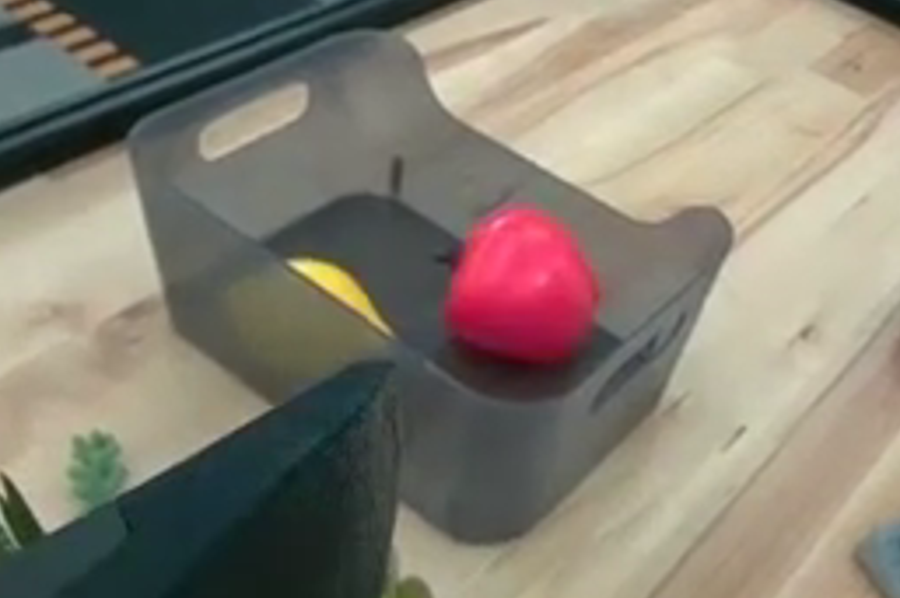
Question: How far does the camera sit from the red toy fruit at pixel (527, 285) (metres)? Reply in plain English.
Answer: Maybe 0.429 metres.

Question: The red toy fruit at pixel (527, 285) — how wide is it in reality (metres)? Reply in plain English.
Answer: Approximately 0.055 metres.

